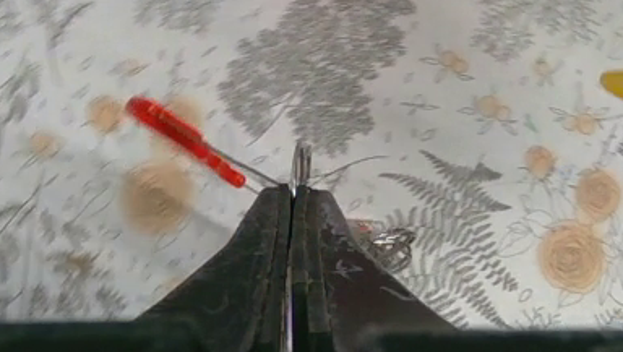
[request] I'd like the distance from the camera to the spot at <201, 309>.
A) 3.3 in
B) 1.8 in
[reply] A
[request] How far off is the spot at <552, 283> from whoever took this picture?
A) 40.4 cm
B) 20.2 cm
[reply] A
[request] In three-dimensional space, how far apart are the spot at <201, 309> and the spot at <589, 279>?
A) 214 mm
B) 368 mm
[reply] B
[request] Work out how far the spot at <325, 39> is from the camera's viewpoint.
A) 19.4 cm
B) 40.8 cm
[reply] B
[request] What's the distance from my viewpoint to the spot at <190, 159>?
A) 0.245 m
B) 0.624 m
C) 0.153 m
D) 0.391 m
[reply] D
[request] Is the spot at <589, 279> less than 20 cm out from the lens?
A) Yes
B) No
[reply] B
